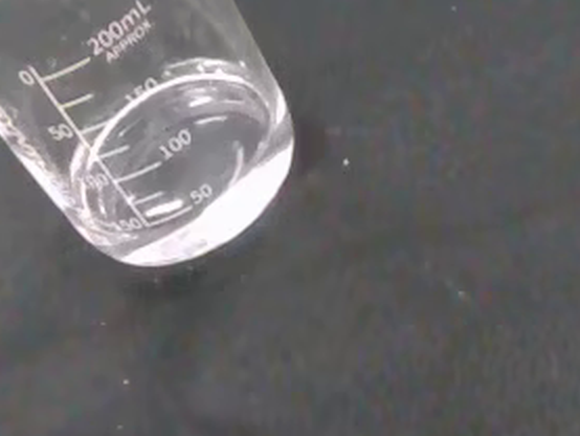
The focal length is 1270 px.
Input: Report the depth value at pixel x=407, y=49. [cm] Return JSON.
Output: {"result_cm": 33.8}
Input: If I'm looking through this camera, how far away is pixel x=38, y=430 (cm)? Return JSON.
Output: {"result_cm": 30.4}
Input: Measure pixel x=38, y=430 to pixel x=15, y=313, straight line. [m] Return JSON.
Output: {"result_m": 0.040}
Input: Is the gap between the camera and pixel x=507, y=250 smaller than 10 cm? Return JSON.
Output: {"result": false}
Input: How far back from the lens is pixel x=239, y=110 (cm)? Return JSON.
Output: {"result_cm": 30.7}
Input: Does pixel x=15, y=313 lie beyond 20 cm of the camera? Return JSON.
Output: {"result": true}
